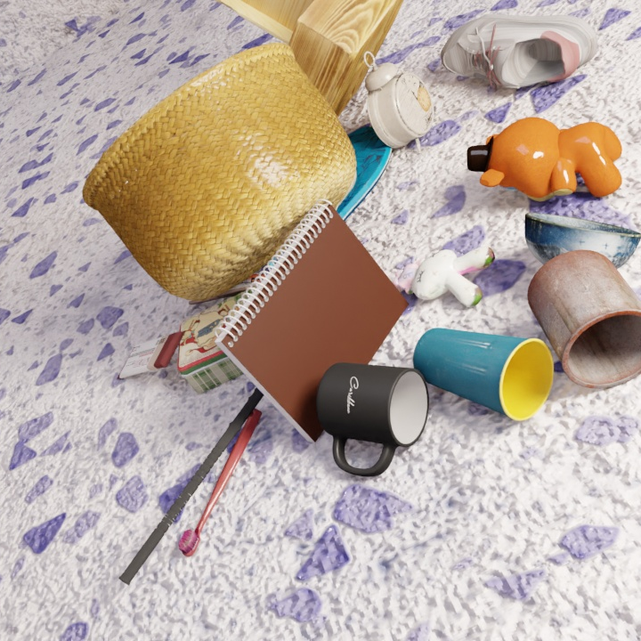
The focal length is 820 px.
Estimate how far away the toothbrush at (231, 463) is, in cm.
90.8
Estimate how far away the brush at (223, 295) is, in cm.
114.6
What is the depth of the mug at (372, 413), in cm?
82.9
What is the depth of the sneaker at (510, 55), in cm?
116.7
